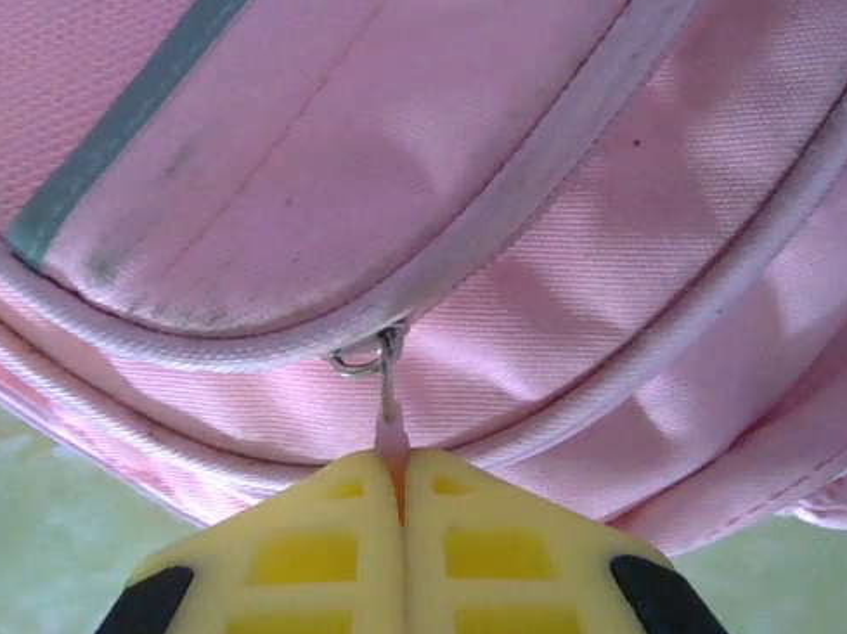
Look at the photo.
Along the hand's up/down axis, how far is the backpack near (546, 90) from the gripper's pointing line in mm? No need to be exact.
46 up

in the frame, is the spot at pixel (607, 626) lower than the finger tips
yes

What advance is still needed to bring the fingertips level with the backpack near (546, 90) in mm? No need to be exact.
38

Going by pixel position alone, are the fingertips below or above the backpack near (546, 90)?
below

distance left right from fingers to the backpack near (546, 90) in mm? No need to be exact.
24 right

